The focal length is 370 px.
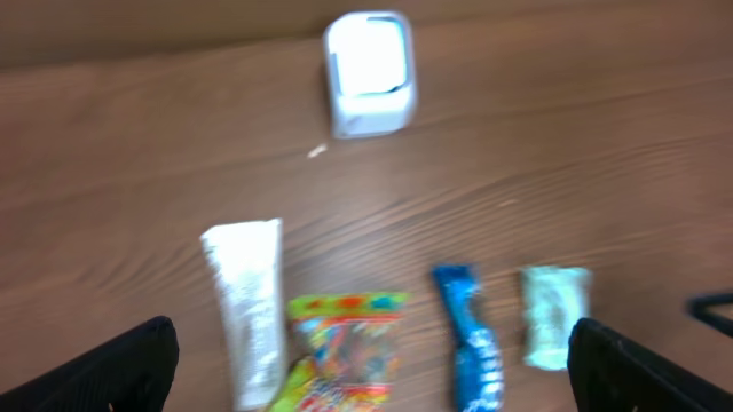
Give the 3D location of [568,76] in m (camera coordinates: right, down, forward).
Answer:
(0.314, -0.205, 0.576)

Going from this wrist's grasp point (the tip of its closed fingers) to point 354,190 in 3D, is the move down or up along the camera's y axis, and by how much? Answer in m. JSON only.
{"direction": "up", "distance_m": 0.055}

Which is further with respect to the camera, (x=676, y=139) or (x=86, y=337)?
(x=676, y=139)

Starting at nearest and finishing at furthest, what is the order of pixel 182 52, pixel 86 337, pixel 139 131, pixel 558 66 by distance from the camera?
pixel 86 337
pixel 139 131
pixel 182 52
pixel 558 66

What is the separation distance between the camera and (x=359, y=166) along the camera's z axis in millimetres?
481

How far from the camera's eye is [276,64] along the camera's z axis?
0.50m

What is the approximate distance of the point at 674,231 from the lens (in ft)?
1.75

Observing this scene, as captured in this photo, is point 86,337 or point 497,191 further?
point 497,191

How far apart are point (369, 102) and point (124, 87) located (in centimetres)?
30.7

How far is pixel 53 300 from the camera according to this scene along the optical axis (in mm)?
387

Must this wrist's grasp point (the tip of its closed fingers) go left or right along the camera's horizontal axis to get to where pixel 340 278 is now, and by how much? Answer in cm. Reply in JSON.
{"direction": "left", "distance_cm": 3.1}

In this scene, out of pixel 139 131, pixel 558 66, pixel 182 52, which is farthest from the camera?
pixel 558 66

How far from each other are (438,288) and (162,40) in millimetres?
473

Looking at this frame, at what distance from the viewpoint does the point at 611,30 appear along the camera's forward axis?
0.62 m

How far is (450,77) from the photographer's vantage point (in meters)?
0.54

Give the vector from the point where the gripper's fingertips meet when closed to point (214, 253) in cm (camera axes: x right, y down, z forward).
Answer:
(-16.6, 1.7, 31.0)

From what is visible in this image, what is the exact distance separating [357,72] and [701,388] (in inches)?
16.65

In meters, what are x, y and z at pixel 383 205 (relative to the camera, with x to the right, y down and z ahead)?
(0.019, -0.003, 0.473)

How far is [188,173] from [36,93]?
0.21 m

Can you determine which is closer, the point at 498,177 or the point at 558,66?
the point at 498,177

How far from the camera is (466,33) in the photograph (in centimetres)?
56.5

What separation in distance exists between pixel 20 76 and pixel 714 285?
948mm

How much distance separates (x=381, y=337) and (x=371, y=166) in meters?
0.21

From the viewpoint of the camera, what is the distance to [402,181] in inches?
19.11

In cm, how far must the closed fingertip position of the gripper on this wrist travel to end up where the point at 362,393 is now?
31.5

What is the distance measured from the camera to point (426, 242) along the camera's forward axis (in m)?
0.47

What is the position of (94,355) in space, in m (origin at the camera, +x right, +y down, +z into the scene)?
(-0.052, 0.028, 0.070)
